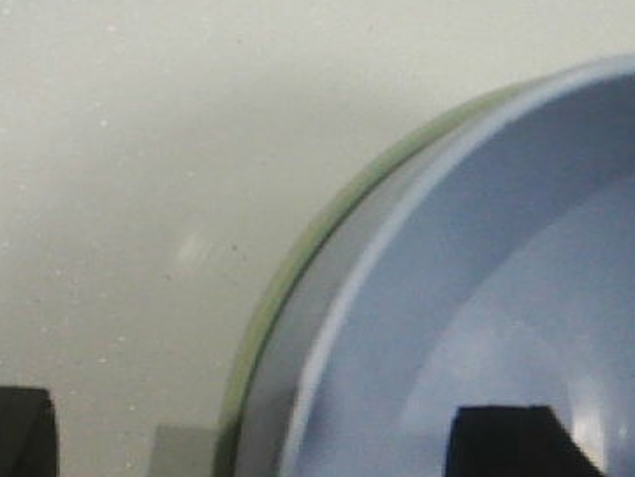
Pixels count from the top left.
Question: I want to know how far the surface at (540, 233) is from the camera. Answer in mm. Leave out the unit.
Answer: 179

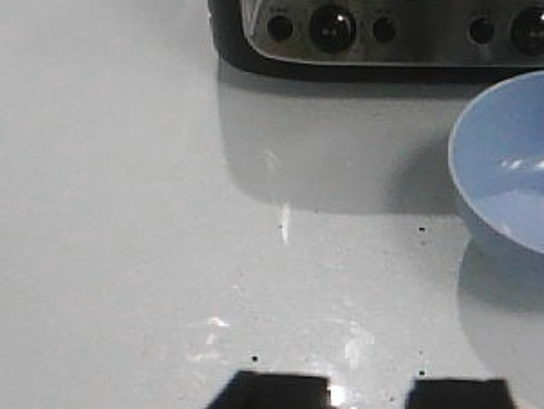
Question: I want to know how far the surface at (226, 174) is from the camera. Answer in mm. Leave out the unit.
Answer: 507

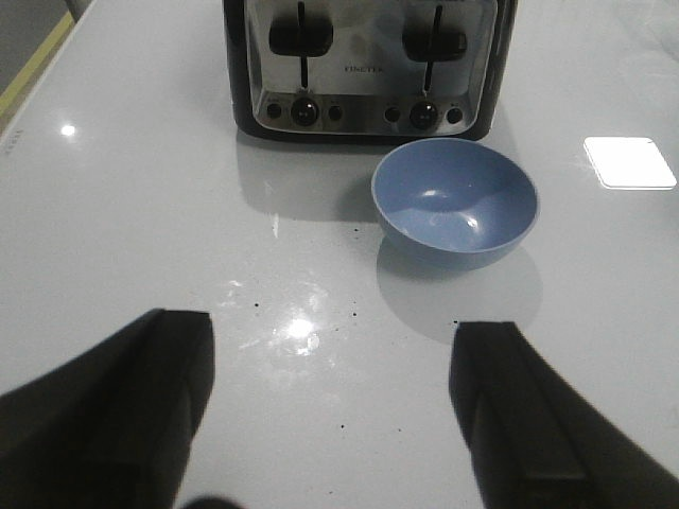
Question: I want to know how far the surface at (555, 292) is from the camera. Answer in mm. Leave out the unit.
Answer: 427

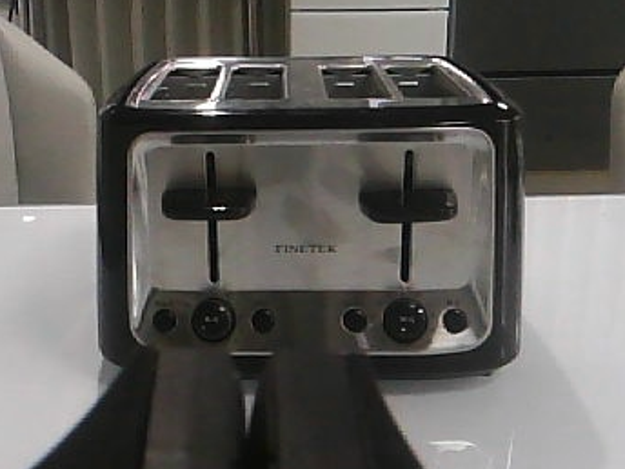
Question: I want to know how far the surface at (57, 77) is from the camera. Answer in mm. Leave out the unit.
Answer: 1599

